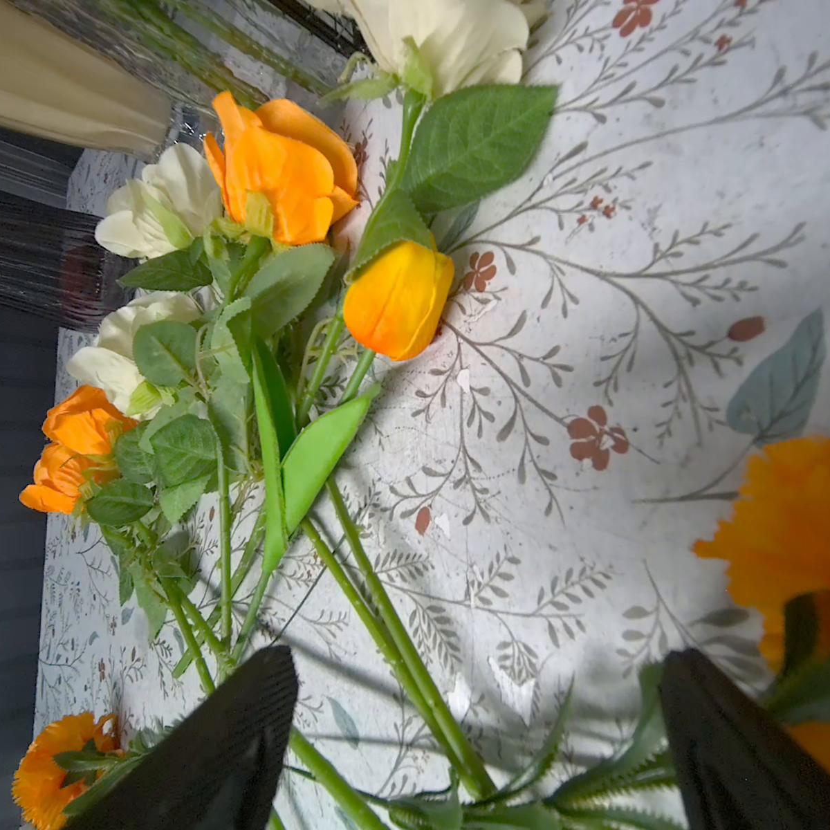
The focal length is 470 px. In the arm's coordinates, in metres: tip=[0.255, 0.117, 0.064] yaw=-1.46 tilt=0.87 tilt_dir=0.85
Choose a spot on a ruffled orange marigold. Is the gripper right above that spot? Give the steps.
Ruffled orange marigold: pixel (43, 799)
Where the gripper would land: (604, 609)
Offset right in the picture ≈ -0.391 m
Offset up in the picture ≈ -0.175 m
Picture right, in the arm's axes = (cos(yaw), sin(yaw)) = (cos(-1.46), sin(-1.46)) = (0.111, -0.994)
Picture up, in the arm's axes = (-sin(yaw), cos(yaw)) = (0.994, 0.111)
Move = offset right × picture right + offset up × picture up = -0.391 × (0.111, -0.994) + (-0.175) × (0.994, 0.111) = (-0.217, 0.369) m
Goal = tip + move = (0.255, 0.117) + (-0.217, 0.369) = (0.038, 0.486) m
Length of the move = √((-0.217)² + 0.369²) = 0.428 m
Lined up (within 0.02 m)? 0.428 ≥ 0.02, so no
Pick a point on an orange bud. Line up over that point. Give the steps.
Orange bud: pixel (398, 292)
Where the gripper would land: (604, 609)
Offset right in the picture ≈ -0.062 m
Offset up in the picture ≈ 0.097 m
Picture right, in the arm's axes = (cos(yaw), sin(yaw)) = (cos(-1.46), sin(-1.46)) = (0.111, -0.994)
Picture up, in the arm's axes = (-sin(yaw), cos(yaw)) = (0.994, 0.111)
Move = offset right × picture right + offset up × picture up = -0.062 × (0.111, -0.994) + 0.097 × (0.994, 0.111) = (0.090, 0.072) m
Goal = tip + move = (0.255, 0.117) + (0.090, 0.072) = (0.345, 0.189) m
Length of the move = √(0.090² + 0.072²) = 0.115 m
Lined up to begin with (within 0.02 m)? 0.115 ≥ 0.02, so no
